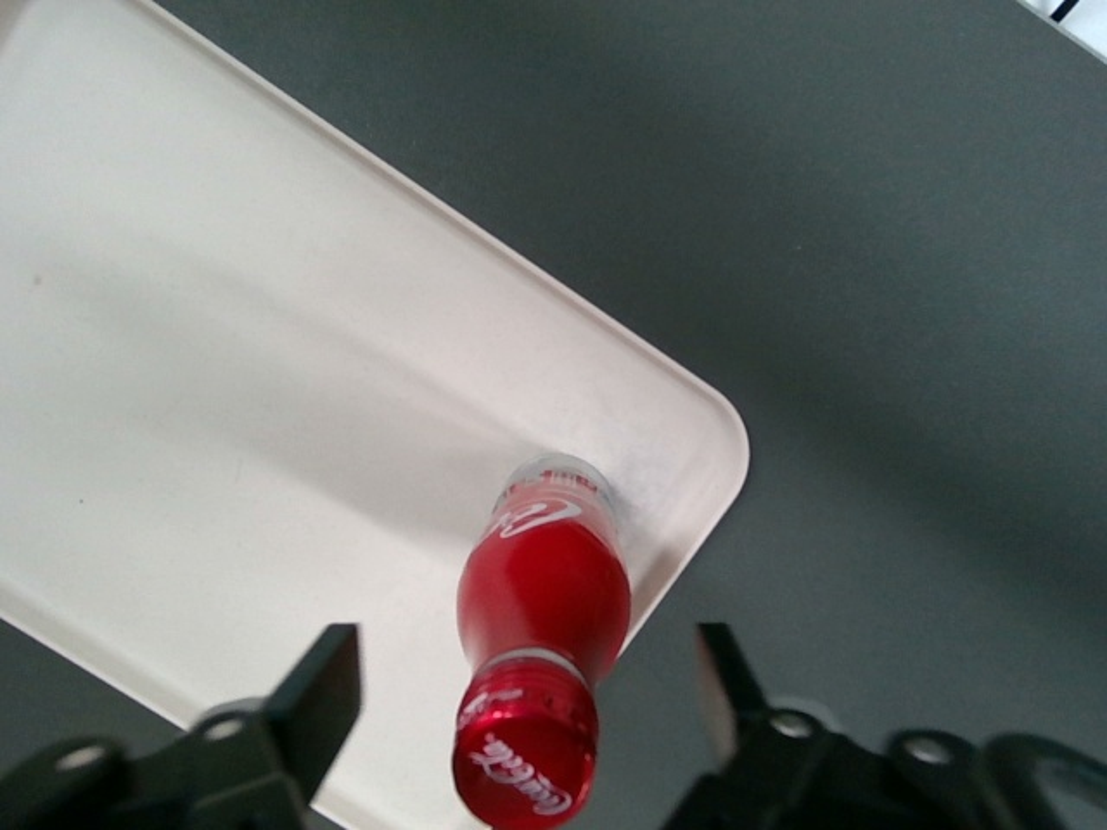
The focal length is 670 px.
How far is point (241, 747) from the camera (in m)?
0.095
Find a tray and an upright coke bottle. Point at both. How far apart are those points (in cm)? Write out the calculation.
Tray: at (262, 434), depth ≈ 29.9 cm
Upright coke bottle: at (540, 597), depth ≈ 16.6 cm
Gap in the image plane ≈ 13.5 cm
Depth gap = 29.9 − 16.6 = 13.3 cm
Distance = √(gap in the image plane² + depth gap²) = √(13.5² + 13.3²) = 19.0 cm
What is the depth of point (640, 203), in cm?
28.8
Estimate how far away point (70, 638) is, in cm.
30.9
